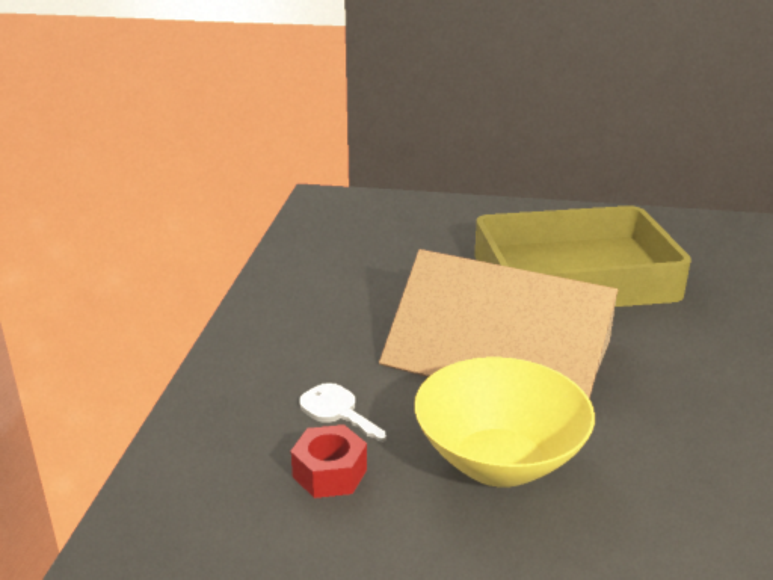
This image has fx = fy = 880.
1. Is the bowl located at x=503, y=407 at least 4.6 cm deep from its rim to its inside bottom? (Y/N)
N
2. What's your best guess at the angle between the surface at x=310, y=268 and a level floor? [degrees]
About 0°
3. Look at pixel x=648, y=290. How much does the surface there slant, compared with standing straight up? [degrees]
About 0°
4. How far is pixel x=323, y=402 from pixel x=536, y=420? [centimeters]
About 11.5 cm
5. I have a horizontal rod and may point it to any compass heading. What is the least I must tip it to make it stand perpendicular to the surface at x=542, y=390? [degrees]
About 32°
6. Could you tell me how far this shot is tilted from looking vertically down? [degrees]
About 60°
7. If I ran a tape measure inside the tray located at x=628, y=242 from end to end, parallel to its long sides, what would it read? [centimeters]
About 11.7 cm
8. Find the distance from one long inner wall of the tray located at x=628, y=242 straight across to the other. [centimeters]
About 8.4 cm
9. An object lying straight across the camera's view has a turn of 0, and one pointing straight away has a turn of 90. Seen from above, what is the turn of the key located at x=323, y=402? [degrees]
About 45°
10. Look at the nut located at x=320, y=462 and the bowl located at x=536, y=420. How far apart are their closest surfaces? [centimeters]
About 2.8 cm
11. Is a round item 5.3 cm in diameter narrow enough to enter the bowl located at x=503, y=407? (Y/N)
Y
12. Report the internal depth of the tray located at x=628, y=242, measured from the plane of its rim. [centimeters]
About 2.4 cm
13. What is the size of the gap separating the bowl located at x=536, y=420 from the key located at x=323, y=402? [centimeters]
About 2.8 cm
